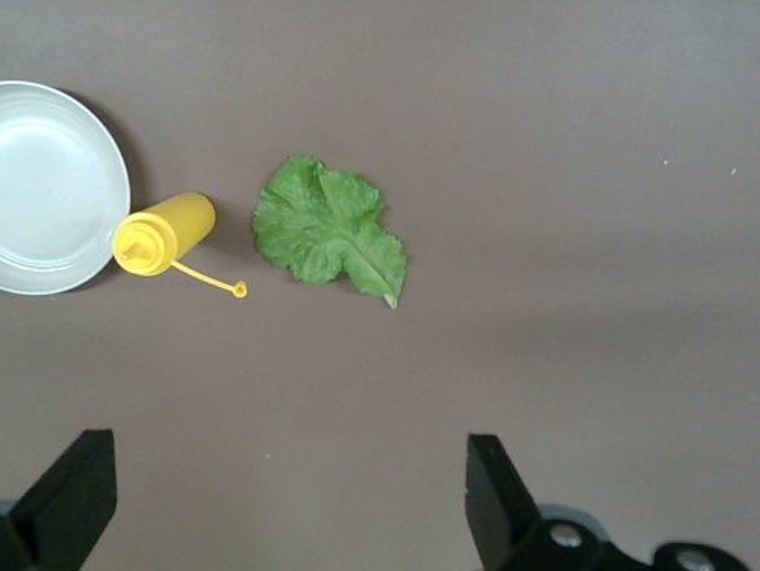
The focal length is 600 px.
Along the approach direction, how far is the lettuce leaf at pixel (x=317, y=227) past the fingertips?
Roughly 0.405 metres ahead of the tips.
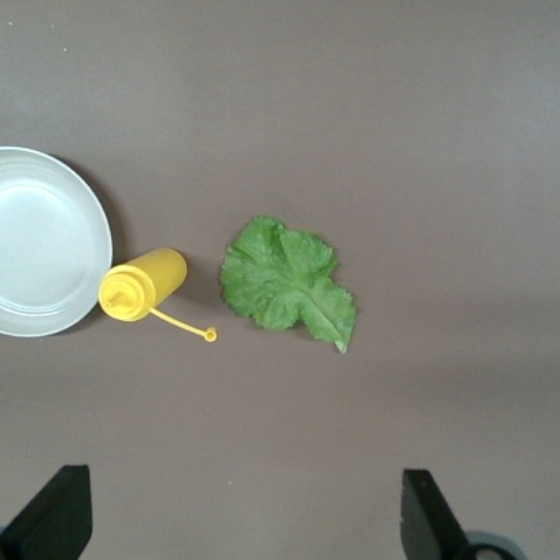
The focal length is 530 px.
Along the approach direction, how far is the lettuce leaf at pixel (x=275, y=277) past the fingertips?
Roughly 0.406 metres ahead of the tips.
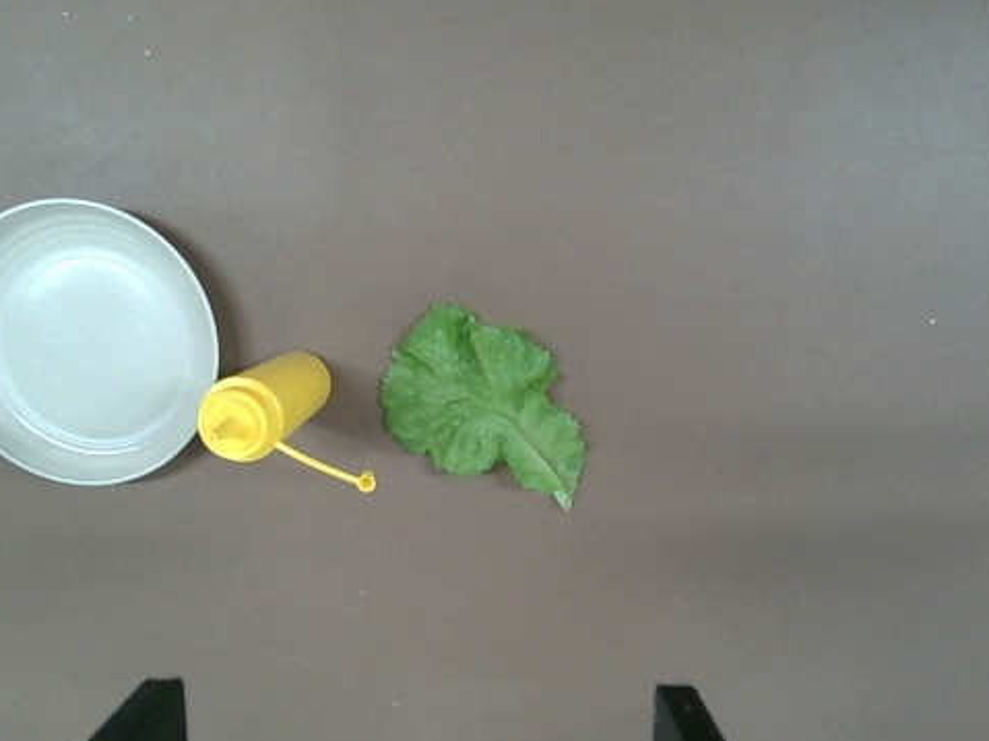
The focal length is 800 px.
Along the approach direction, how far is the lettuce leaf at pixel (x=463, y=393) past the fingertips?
Roughly 0.406 metres ahead of the tips.
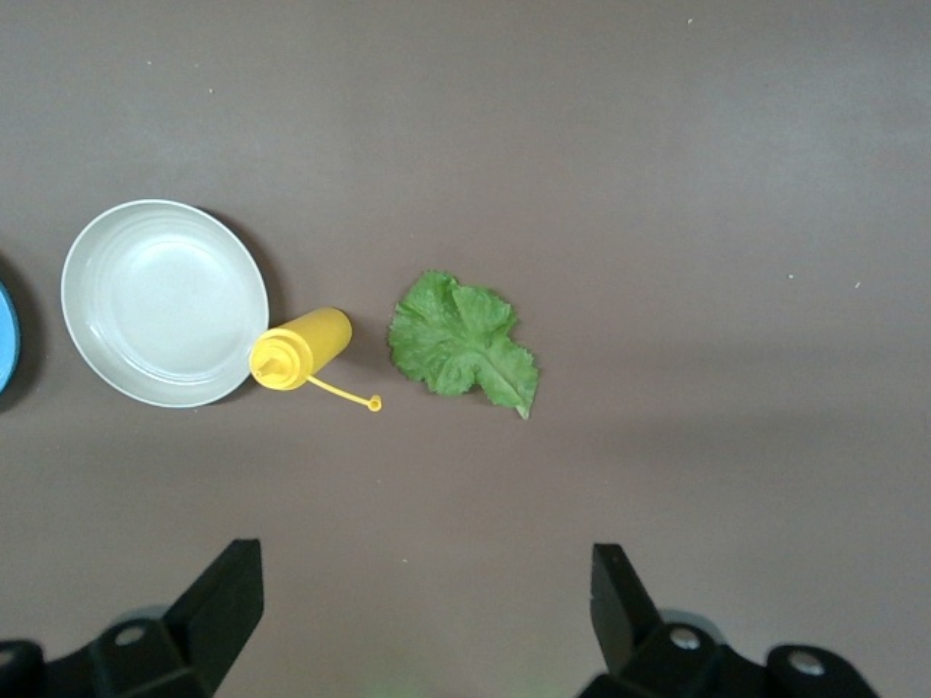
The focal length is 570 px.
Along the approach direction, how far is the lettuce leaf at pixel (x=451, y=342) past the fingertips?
Roughly 0.385 metres ahead of the tips.
